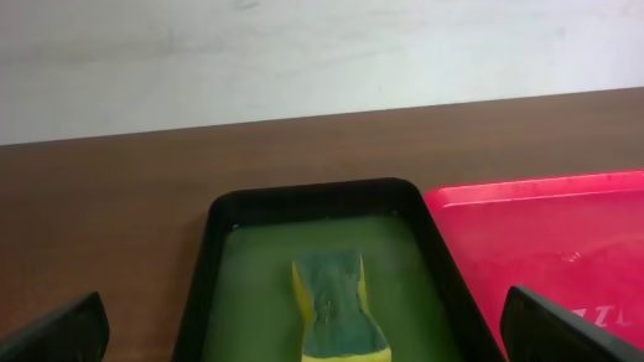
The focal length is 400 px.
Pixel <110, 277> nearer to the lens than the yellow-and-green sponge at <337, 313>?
No
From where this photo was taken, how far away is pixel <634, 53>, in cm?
61.4
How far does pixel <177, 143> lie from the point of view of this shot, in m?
0.570
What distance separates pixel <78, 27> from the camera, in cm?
54.0
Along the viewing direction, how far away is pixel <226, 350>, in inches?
10.6
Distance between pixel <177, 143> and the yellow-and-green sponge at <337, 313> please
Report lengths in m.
0.402
